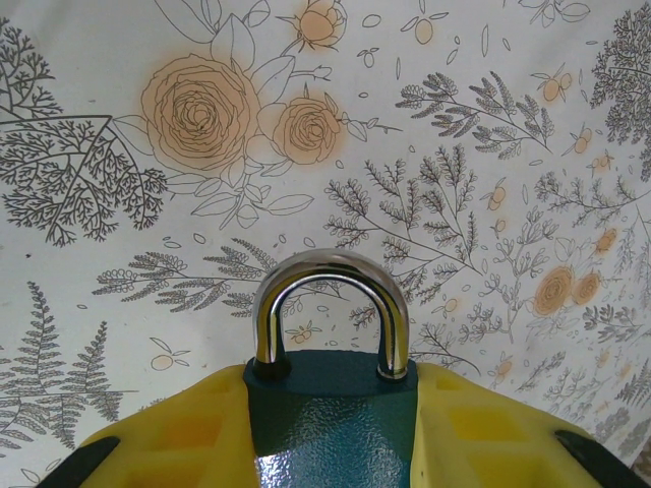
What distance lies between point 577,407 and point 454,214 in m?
0.288

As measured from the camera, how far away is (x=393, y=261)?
0.670ft

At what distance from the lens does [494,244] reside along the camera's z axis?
9.22 inches

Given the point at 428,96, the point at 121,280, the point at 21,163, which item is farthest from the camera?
the point at 428,96

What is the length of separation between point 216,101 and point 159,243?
0.057 meters

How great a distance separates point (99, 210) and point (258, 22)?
0.283 ft

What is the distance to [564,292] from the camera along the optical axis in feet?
0.941

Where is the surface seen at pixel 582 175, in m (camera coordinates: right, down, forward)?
(0.159, -0.044, 0.247)

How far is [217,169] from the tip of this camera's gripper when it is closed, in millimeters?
95

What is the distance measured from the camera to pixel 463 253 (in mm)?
225

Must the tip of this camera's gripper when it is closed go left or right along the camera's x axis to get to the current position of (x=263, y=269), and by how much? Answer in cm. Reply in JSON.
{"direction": "left", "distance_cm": 3.0}

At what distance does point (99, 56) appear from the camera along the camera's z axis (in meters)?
0.122

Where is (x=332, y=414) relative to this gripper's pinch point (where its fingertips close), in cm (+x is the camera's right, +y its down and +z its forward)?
(-0.1, -0.2, -1.7)

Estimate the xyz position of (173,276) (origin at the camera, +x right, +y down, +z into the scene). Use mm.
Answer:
(-62, 12, 157)

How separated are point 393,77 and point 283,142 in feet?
0.182

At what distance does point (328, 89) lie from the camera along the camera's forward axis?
0.515 feet

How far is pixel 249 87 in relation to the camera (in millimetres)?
144

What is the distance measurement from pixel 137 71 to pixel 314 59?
63 millimetres

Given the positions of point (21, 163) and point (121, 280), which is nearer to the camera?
point (21, 163)

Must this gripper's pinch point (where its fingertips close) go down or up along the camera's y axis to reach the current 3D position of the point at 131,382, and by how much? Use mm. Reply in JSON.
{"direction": "down", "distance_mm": 24}

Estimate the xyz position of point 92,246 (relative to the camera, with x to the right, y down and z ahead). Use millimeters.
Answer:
(-85, 1, 140)

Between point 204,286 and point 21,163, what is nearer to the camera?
point 21,163

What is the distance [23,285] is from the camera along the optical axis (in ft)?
0.444

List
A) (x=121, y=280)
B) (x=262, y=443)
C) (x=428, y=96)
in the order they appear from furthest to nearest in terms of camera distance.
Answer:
(x=428, y=96) > (x=121, y=280) > (x=262, y=443)

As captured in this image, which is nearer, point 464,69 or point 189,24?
point 189,24

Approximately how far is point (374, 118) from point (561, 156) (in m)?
0.133

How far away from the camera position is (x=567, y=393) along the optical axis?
351 millimetres
